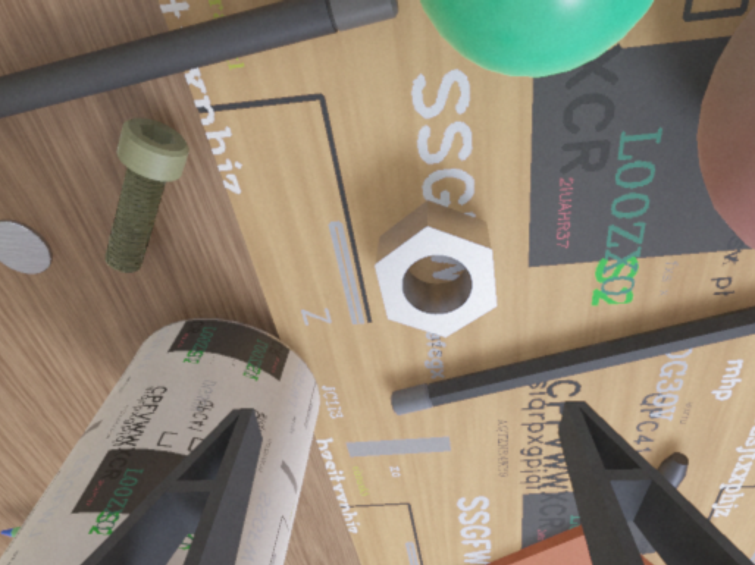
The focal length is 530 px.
- the bolt L/R of the jaws: Left.
- the coin L/R of the jaws: Left.
- the pen located at (163, 56) L/R of the jaws: Left.
- the can L/R of the jaws: Left.
